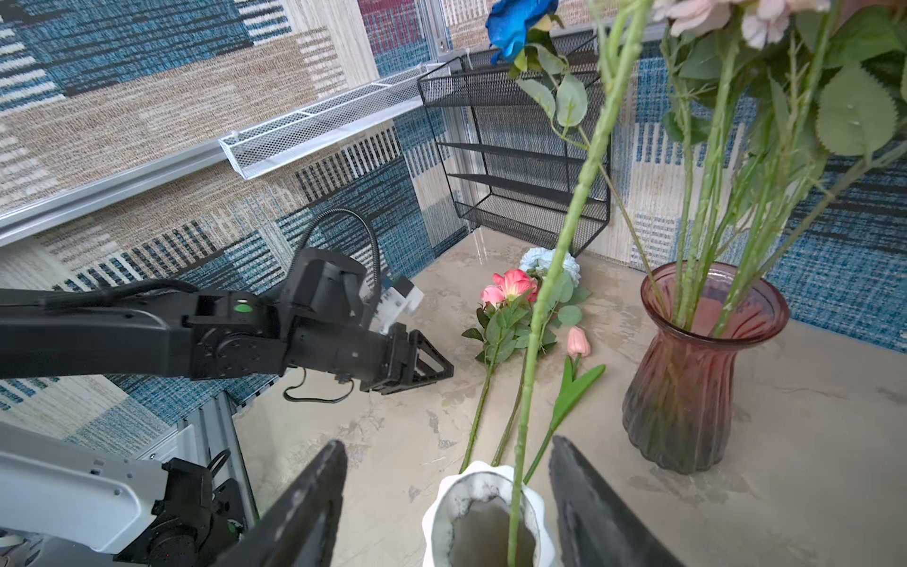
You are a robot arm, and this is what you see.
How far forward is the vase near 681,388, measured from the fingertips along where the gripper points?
177 millimetres
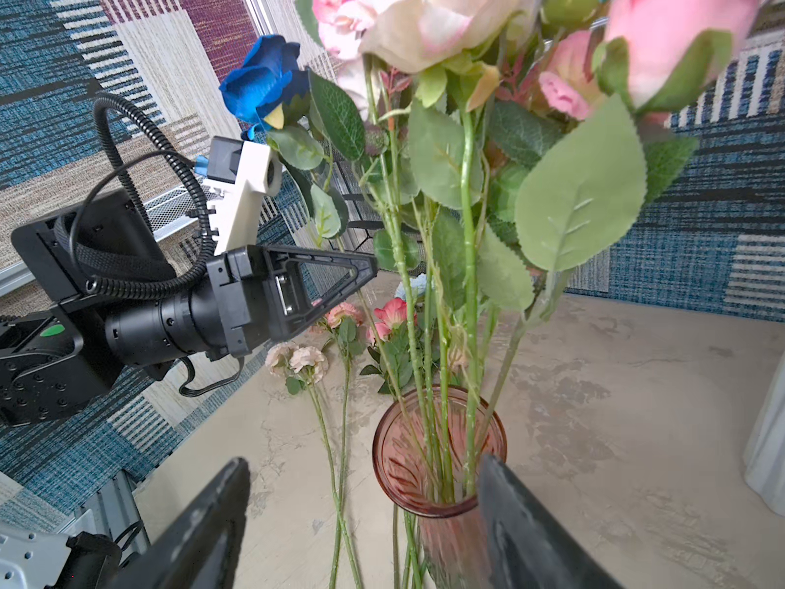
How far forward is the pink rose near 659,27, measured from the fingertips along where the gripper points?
78 millimetres
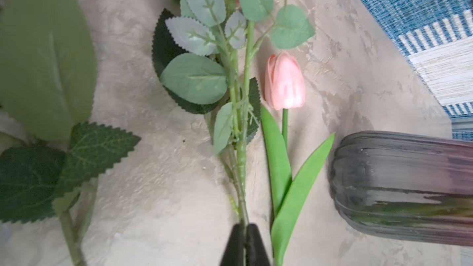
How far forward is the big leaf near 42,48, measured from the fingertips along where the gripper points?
29 millimetres
